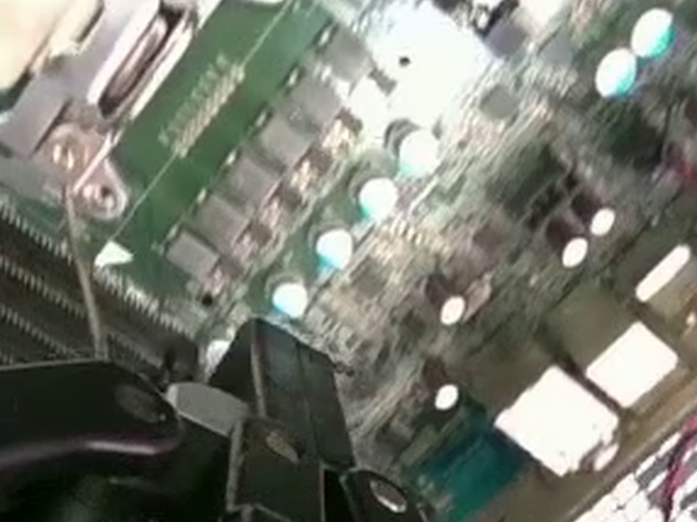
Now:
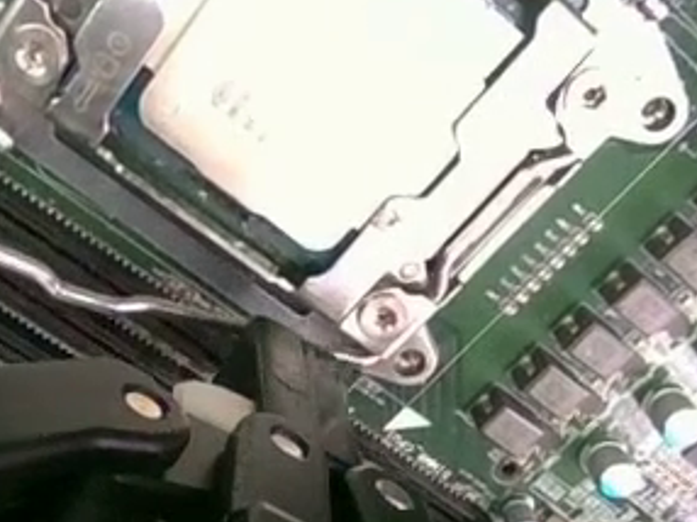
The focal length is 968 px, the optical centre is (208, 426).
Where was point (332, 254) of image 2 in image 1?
[12, 96]
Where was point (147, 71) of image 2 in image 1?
out of view
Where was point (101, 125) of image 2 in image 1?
out of view
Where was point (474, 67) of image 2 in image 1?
out of view
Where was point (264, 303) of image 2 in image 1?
out of view
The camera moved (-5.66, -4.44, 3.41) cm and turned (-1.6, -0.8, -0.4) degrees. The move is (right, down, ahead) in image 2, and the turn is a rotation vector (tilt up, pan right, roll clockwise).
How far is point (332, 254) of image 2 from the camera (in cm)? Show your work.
Same point in image 1: (12, 96)
Lens distortion: small
Corrected for the turn = (12, 96) rotated by (1.6, 0.8, 0.4) degrees = (27, 65)
Shift in x = 27 − 332 = -305 px
Pixels from centre = 27 − 208 = -181 px
Depth = (focal length × move right − pixels from centre × move ahead) ÷ shift = (968 × (-5.66) − (-181) × 3.41) ÷ (-305) = (-5478.88 − (-617.21)) ÷ (-305) = -4861.67 ÷ (-305) = 15.9 cm
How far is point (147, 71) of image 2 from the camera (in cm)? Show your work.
Same point in image 1: out of view, so can't triangulate
Estimated depth ≈ 14.4 cm
